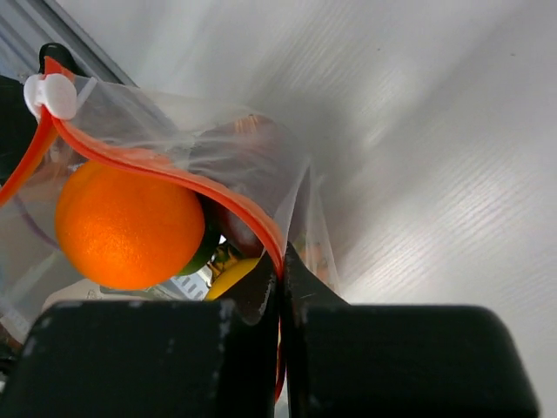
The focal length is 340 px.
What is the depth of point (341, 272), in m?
0.337
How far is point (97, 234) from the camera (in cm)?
16.6
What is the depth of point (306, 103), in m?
0.301
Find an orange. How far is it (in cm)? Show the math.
Position in the image: (130, 228)
Edges: (56, 211), (196, 250)
Apparent size = sqrt((196 - 56)^2 + (250 - 211)^2) = 145 px
Actual size ≈ 7.3 cm
Depth = focal length * actual size / apparent size = 340 * 7.3 / 145 = 17.1 cm
